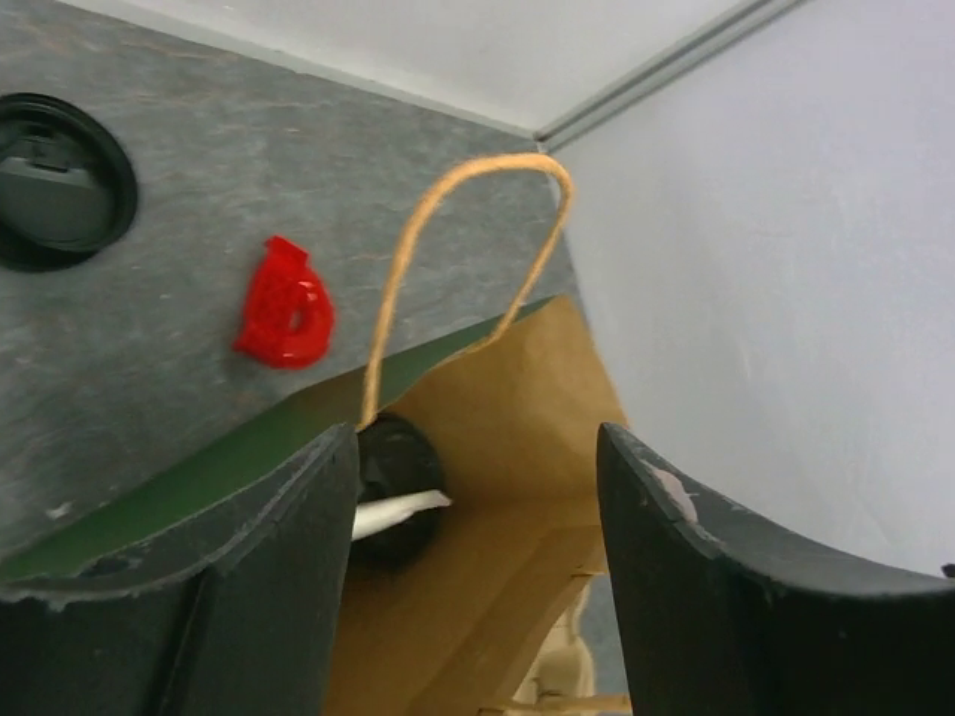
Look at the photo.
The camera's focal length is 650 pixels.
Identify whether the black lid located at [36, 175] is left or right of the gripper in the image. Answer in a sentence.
Relative to the end effector, the black lid located at [36, 175] falls on the left.
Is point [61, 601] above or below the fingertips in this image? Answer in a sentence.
Point [61, 601] appears below the fingertips in the image.
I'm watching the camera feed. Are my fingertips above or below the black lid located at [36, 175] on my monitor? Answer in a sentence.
In the camera image, the fingertips are below the black lid located at [36, 175].
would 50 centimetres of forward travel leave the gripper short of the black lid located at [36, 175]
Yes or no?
No
